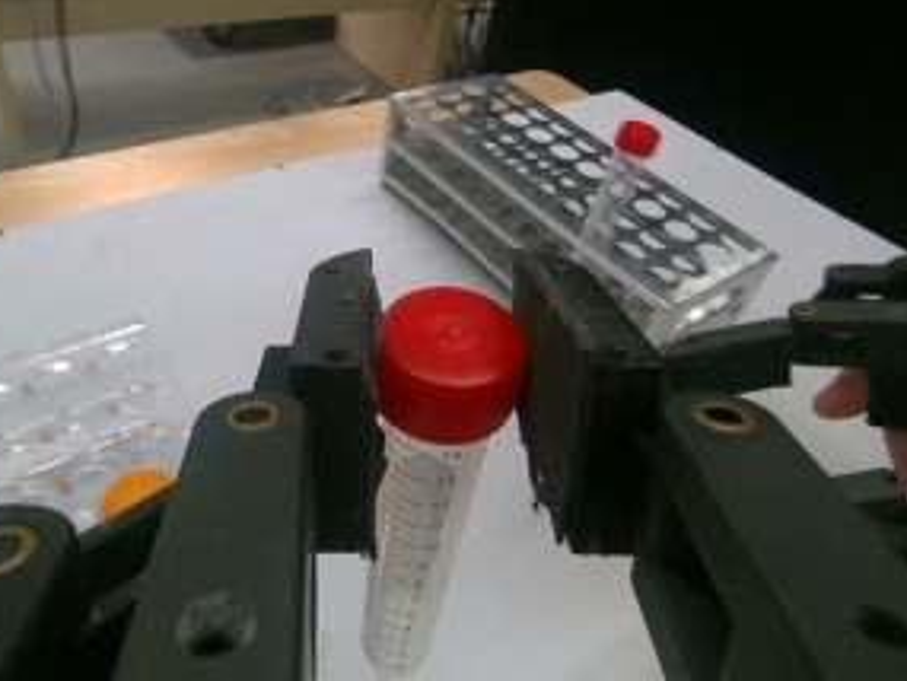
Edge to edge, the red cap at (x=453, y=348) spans 0.019 m.
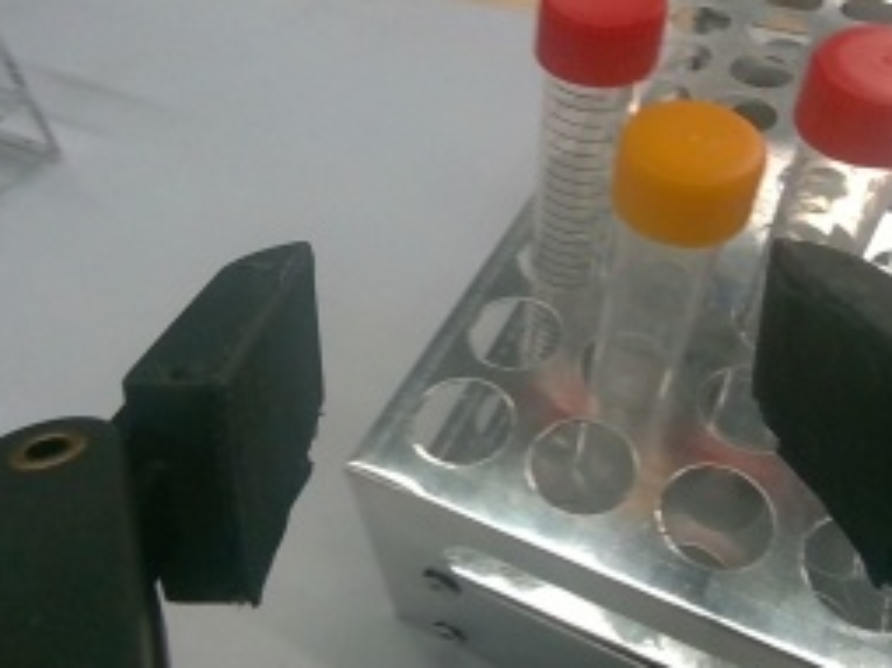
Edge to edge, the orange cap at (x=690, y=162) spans 0.019 m.
